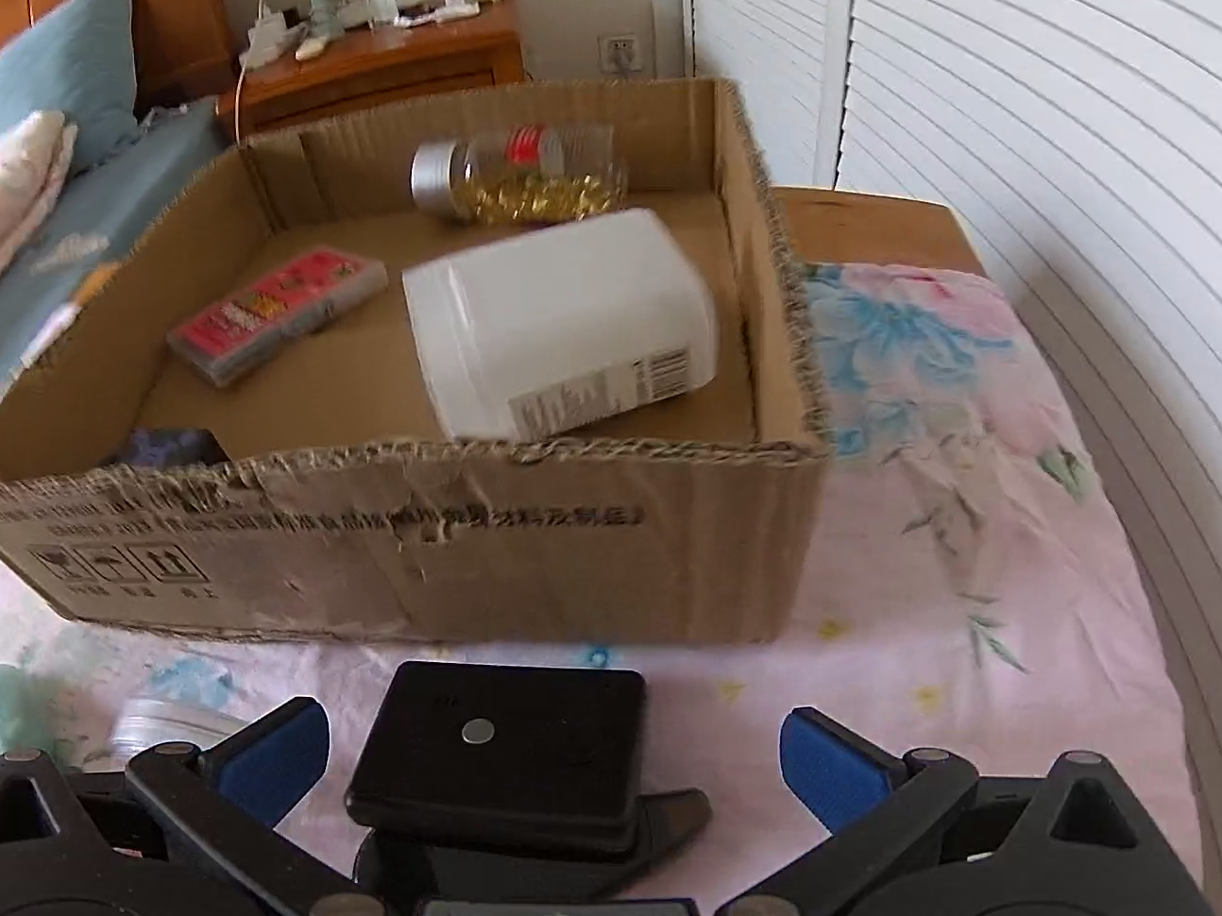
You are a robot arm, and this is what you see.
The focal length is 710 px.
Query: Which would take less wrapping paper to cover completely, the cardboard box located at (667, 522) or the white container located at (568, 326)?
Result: the white container
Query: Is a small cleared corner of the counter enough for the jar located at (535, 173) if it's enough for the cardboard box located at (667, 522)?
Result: yes
